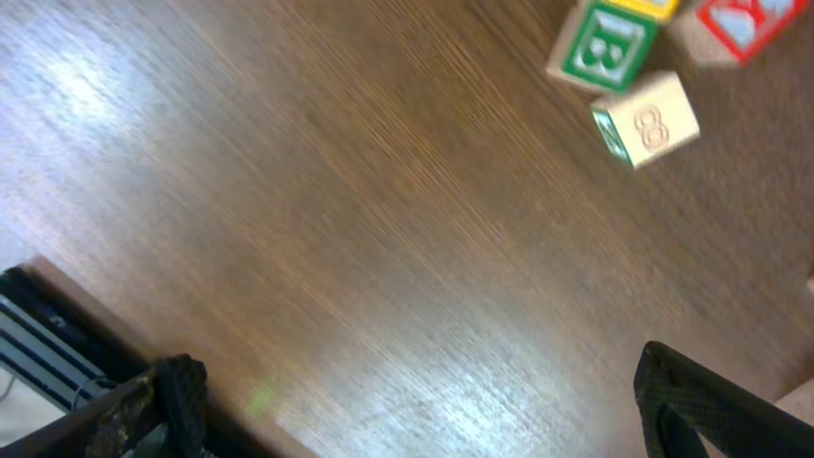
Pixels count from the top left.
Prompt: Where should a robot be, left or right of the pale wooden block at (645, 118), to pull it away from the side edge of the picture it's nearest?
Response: left

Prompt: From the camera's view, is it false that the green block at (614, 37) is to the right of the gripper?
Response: no

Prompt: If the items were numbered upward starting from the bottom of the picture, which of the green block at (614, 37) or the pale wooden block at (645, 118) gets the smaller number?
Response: the pale wooden block

